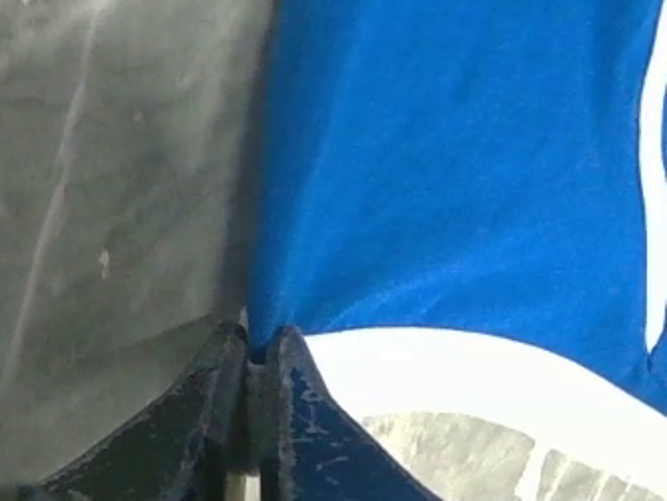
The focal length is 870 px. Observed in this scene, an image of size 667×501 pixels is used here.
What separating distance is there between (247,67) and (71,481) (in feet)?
0.258

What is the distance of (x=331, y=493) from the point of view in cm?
7.9

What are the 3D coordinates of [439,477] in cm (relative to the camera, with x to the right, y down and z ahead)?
(2.6, 5.5, 21.4)

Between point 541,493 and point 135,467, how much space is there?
189 millimetres

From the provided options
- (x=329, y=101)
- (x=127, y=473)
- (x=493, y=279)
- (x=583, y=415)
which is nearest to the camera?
(x=127, y=473)

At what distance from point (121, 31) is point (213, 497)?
2.91 inches

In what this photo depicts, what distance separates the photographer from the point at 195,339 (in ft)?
0.497

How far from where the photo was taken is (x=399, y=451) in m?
0.200

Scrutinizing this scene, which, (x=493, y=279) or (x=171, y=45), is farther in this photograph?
(x=493, y=279)

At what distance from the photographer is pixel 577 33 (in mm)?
187

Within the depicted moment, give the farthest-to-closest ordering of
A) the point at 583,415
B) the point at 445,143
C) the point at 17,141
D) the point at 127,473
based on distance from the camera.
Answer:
1. the point at 583,415
2. the point at 445,143
3. the point at 17,141
4. the point at 127,473

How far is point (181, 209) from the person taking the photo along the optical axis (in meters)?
0.140

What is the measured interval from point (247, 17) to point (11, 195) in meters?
0.046

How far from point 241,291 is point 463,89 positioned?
6.0 centimetres

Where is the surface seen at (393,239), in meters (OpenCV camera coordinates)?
(0.012, -0.002, 0.173)

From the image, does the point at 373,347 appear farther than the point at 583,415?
No

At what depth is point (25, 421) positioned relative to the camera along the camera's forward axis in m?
0.135

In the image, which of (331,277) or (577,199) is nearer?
(331,277)

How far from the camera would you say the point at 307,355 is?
0.125 meters

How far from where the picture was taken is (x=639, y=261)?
231mm

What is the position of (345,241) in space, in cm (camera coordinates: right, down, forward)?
(0.2, -0.2, 16.5)

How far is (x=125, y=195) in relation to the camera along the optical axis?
0.133 metres
